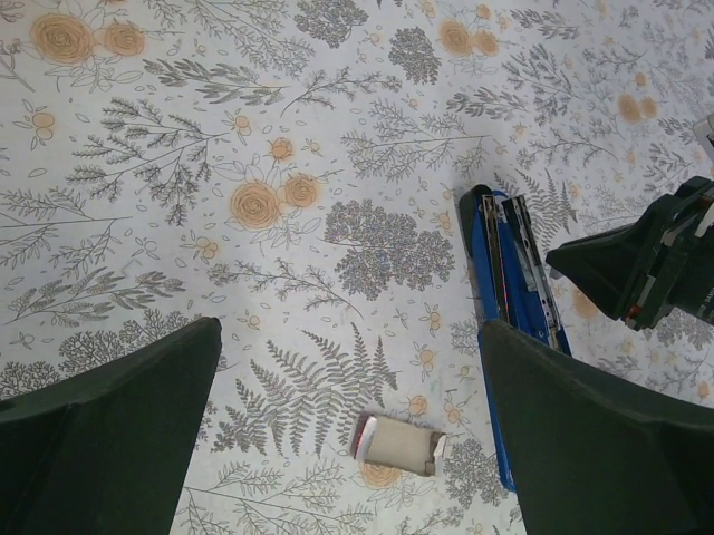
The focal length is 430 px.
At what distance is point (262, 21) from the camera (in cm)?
37.7

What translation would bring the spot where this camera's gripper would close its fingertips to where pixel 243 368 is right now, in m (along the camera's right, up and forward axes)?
(-0.085, -0.054, 0.182)

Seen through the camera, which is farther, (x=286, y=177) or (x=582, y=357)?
(x=582, y=357)

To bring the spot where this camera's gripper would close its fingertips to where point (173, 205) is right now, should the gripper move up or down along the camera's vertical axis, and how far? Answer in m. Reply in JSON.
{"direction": "up", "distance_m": 0.070}

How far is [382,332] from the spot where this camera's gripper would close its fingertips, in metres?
0.233

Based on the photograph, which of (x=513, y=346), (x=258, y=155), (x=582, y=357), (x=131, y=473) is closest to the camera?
(x=131, y=473)

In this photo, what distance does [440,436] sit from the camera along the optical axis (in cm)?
37.4

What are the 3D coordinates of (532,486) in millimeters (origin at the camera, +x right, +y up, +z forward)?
(44, -54, 109)

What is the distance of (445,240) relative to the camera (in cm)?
41.6

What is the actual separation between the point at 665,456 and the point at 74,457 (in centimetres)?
9.5

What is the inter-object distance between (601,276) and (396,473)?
0.762 feet

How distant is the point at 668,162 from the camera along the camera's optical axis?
0.564 meters

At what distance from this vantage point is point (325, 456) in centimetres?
34.5

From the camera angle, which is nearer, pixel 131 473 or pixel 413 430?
pixel 131 473

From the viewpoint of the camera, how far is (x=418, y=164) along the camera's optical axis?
0.417 metres

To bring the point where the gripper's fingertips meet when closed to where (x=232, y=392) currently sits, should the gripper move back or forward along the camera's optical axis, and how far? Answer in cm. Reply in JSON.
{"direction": "forward", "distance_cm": 17.7}

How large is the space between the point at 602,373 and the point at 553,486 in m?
0.028

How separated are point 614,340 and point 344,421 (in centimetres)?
32.7

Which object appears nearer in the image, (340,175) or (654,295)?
(654,295)

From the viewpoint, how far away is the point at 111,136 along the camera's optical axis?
1.045ft

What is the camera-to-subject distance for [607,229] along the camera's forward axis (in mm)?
503

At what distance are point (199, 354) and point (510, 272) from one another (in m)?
0.341

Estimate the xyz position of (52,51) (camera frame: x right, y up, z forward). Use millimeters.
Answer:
(-223, 161, 312)

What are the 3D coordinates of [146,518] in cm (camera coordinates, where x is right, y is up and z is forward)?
(-4.9, -5.7, 9.9)

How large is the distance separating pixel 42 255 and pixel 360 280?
0.767 ft

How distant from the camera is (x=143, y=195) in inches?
12.66

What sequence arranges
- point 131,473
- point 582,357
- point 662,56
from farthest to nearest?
point 662,56 > point 582,357 > point 131,473
